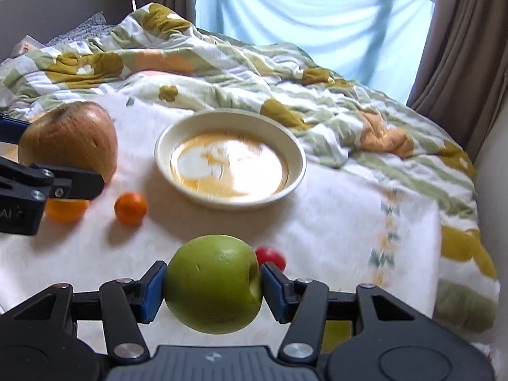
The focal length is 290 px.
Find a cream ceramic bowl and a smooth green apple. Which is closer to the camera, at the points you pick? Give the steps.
Cream ceramic bowl: at (299, 162), depth ≈ 36.2 cm
Smooth green apple: at (213, 289), depth ≈ 11.4 cm
Depths: 11.4 < 36.2
Closer to the camera: smooth green apple
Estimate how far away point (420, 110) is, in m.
1.05
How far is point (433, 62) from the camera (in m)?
0.89
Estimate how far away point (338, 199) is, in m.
0.36
